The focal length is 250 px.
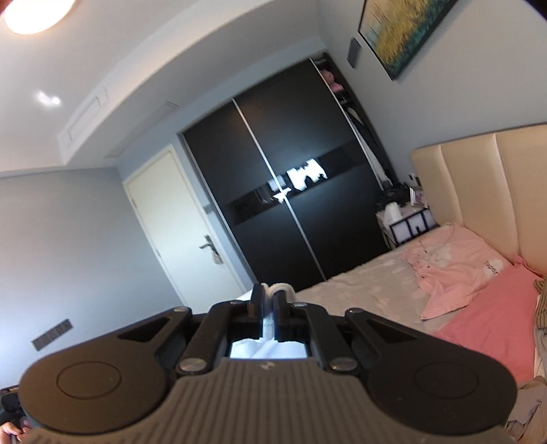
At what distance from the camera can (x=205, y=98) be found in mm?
2476

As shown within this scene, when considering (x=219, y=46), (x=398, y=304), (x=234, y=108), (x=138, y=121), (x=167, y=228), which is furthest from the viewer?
(x=167, y=228)

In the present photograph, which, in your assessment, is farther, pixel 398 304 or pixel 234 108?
pixel 234 108

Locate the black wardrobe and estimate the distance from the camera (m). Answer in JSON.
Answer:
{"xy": [293, 204], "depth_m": 2.615}

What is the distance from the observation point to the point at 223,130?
2.591 meters

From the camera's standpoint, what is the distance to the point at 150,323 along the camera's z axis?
74 mm

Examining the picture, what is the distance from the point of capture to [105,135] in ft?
6.618

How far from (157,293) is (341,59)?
318.4cm

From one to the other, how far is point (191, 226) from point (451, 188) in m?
2.555

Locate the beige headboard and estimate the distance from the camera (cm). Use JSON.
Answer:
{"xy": [479, 184], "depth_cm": 79.9}

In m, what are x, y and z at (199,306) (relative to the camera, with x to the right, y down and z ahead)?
(-0.881, 0.960, 3.062)

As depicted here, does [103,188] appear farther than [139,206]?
No

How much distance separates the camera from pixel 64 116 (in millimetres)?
1747

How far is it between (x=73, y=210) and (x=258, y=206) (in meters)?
1.969

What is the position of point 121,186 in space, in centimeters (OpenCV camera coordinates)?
(-188.6, -55.0, 286.0)

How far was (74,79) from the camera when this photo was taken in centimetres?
139.6

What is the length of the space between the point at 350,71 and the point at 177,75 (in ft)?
5.102

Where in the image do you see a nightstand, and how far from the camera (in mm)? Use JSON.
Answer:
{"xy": [406, 222], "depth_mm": 1647}

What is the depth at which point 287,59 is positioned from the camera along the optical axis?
2268 millimetres

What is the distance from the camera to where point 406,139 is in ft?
5.282
